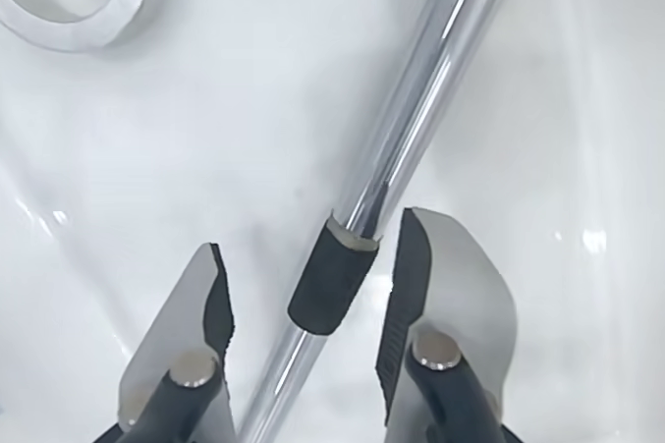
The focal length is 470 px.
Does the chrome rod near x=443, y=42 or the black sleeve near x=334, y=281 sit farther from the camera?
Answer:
The black sleeve
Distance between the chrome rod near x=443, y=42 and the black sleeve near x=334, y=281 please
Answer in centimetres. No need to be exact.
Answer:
8 centimetres
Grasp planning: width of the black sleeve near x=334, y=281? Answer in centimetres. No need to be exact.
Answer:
2 centimetres
